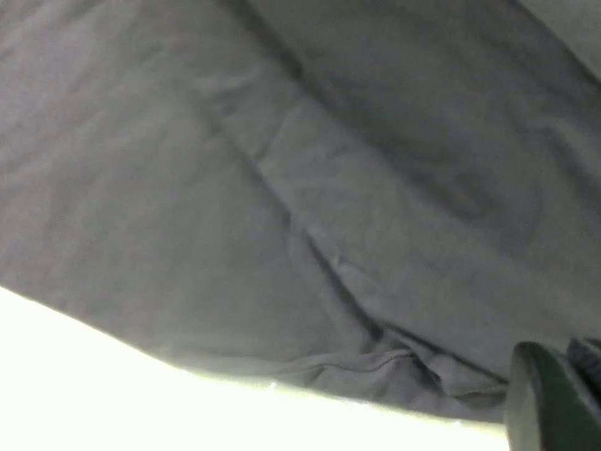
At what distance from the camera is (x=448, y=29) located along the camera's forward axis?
0.345m

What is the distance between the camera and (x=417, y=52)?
0.345 metres

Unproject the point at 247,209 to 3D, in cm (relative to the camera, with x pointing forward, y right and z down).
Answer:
(33.9, -3.1, -0.9)

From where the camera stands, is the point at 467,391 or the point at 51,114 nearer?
the point at 467,391

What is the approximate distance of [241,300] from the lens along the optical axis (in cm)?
32.6

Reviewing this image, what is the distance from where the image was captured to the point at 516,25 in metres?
0.338

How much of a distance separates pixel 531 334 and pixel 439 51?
0.576ft

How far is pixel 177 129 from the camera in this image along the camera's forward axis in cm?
35.9

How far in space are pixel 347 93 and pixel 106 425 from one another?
23.4 centimetres

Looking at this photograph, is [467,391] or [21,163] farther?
[21,163]

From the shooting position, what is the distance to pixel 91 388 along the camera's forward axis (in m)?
0.328

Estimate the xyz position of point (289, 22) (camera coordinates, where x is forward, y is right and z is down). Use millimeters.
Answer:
(363, -7, -128)

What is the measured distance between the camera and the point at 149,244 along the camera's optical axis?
34.3 cm

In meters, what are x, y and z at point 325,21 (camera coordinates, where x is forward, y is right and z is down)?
(0.359, 0.016, -0.128)

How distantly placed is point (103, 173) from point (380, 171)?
168 mm

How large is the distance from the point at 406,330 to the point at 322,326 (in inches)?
1.84

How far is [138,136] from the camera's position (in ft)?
1.186

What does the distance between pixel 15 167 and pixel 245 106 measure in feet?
0.478

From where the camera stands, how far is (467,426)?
0.287 metres

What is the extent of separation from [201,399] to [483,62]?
10.02 inches
